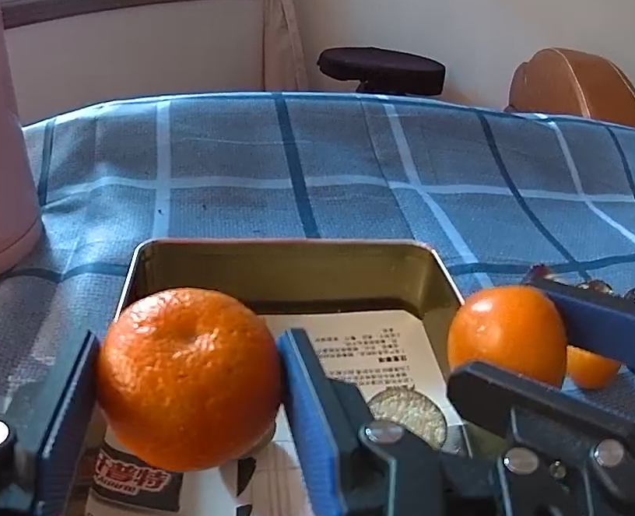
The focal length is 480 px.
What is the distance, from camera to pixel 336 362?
23.0cm

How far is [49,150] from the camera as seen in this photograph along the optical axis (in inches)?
13.59

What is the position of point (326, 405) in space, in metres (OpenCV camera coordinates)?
(0.003, 0.029, 0.091)

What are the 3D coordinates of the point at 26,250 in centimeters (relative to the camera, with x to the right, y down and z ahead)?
(-18.9, -0.2, 26.9)

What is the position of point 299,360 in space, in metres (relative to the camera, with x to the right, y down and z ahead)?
(-0.003, 0.023, 0.107)

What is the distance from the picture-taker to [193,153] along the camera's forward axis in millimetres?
357

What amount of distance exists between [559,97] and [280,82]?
1447mm

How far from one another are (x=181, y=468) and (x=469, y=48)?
2.579 meters

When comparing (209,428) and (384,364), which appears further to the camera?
(384,364)

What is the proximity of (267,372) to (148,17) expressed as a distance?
5.285 ft

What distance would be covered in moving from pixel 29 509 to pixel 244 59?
230.7 cm

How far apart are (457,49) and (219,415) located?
8.436 ft

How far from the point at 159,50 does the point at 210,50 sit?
15.10 inches

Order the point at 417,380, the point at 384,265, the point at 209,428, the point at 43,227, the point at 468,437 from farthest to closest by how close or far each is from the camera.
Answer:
the point at 43,227 → the point at 384,265 → the point at 417,380 → the point at 468,437 → the point at 209,428

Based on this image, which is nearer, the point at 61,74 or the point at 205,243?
the point at 205,243

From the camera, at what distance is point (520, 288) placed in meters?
0.125

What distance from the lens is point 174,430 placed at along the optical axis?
93 mm

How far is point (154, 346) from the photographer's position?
100 mm

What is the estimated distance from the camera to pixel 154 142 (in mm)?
357

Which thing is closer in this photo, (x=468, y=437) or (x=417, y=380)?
(x=468, y=437)

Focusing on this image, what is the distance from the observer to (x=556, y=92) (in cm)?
141.5

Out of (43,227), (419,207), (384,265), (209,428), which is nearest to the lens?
(209,428)

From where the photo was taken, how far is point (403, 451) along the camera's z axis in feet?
0.262
